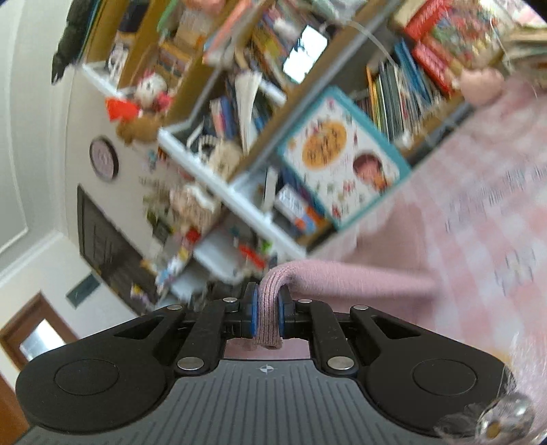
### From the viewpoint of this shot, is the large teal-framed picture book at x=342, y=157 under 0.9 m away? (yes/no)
yes

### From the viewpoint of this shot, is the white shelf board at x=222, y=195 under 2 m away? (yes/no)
yes

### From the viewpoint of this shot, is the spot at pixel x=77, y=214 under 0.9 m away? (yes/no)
no

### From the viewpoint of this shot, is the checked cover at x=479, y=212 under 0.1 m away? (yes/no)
no

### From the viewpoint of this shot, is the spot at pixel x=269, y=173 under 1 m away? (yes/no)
yes

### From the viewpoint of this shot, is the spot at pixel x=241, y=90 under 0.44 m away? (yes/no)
no

